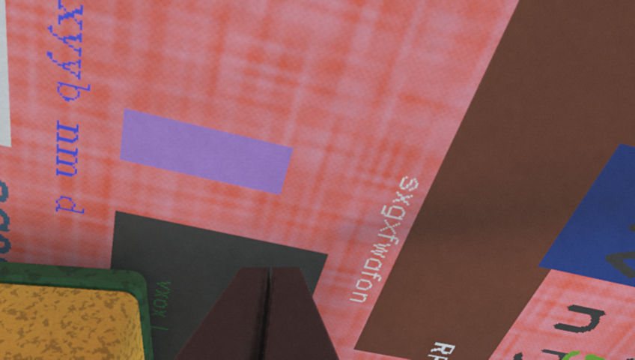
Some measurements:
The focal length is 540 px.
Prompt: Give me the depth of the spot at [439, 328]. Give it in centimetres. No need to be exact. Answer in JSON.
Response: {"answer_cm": 14}

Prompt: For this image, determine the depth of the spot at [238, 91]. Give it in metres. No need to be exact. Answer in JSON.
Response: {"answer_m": 0.10}

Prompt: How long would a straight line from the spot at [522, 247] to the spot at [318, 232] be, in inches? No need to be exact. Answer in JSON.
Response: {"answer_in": 2}

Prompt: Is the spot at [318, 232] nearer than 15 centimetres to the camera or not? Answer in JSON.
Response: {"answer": true}

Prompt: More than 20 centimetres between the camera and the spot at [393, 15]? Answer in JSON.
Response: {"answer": false}

